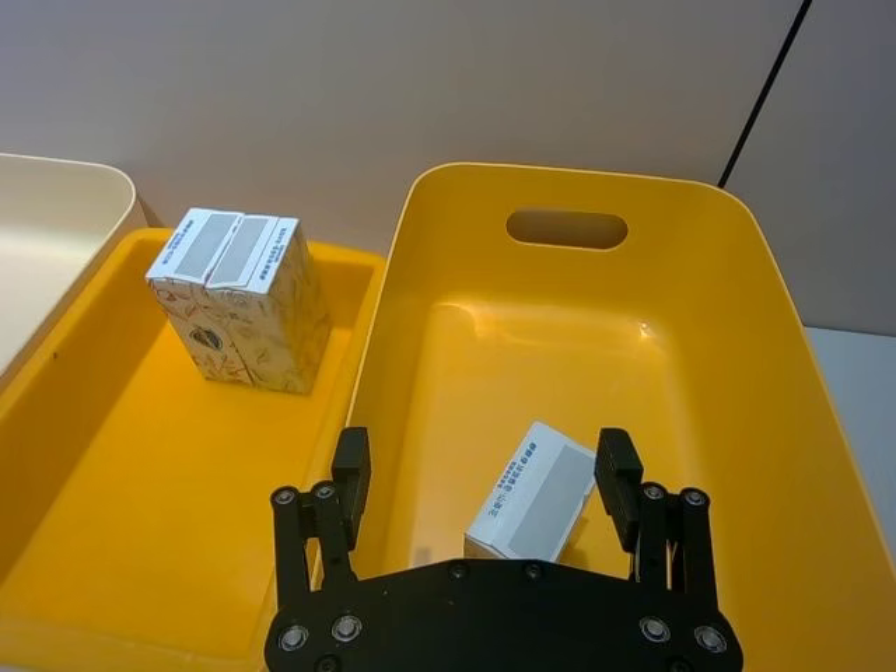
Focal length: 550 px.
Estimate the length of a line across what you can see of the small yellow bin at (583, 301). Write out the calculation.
True size: about 21.2 cm
Edges: (369, 339), (852, 458)
Apparent size = sqrt((852 - 369)^2 + (458 - 339)^2) = 497 px
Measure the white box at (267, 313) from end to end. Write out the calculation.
True size: about 11.1 cm
Edges: (241, 219), (288, 390)
Apparent size = sqrt((288 - 241)^2 + (390 - 219)^2) = 177 px
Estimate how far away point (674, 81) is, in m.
0.298
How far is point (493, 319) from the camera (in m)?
0.413
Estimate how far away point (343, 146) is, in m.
0.358
